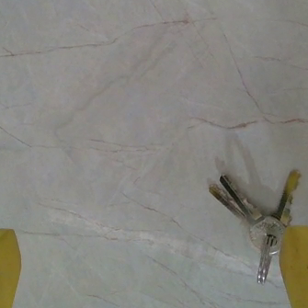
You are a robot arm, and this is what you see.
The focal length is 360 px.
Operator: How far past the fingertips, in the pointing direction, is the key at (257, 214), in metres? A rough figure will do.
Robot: 0.06 m.
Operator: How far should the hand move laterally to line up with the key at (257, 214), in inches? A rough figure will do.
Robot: 2 in right.
